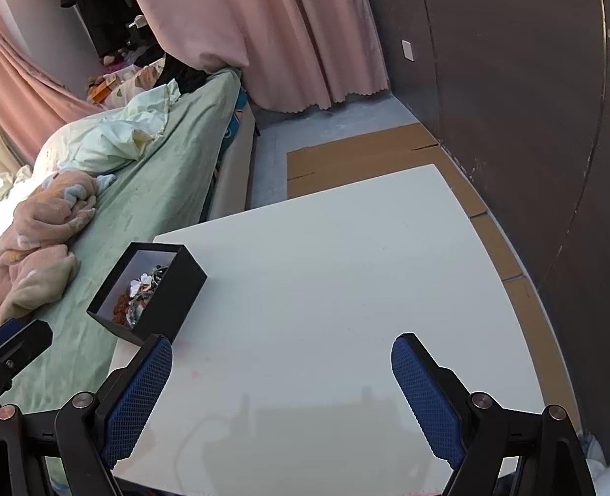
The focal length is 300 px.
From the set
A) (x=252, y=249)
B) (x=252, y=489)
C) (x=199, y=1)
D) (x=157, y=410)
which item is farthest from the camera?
(x=199, y=1)

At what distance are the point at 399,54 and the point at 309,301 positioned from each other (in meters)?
1.405

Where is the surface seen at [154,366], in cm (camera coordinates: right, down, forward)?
(-5.0, 4.0, 8.7)

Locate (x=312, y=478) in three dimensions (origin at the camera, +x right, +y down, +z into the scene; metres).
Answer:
(0.009, 0.170, 0.177)

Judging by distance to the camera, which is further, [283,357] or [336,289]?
[336,289]

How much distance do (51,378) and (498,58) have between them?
109.1cm

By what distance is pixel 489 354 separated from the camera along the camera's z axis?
0.200m

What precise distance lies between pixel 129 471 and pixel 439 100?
130.8 centimetres

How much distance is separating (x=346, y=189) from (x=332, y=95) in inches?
54.30

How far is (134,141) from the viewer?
68.8cm

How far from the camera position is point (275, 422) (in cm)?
21.8

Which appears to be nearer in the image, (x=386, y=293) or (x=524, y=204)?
(x=386, y=293)

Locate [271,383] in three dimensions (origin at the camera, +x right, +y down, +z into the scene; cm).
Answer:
(-2.8, 11.8, 24.4)

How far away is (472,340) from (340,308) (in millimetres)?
125

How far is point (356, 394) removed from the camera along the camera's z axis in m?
0.218

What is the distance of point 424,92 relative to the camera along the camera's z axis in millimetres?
1091

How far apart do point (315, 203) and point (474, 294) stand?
0.229 metres

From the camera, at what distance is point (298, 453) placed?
0.195 meters

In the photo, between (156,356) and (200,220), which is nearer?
(156,356)

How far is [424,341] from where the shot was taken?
23.1cm

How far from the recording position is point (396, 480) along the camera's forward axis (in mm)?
160

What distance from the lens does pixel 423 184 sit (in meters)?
0.352

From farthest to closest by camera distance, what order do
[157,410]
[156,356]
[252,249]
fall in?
[252,249] → [157,410] → [156,356]
